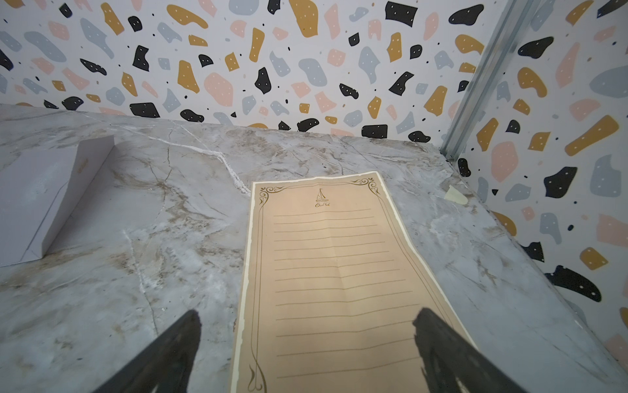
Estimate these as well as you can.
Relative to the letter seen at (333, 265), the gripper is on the left.
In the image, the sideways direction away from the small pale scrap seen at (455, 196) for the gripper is left.
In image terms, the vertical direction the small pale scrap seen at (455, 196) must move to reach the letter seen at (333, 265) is down.
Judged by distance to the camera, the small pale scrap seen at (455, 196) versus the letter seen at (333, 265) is farther.
